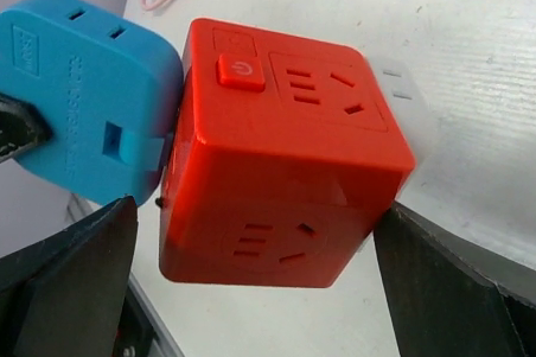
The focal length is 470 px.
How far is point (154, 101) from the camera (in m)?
0.130
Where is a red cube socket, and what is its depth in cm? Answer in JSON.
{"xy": [292, 157], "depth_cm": 11.1}
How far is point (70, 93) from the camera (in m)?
0.135
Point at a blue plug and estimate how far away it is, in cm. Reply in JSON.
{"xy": [102, 77], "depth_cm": 12.9}
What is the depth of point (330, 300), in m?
0.277
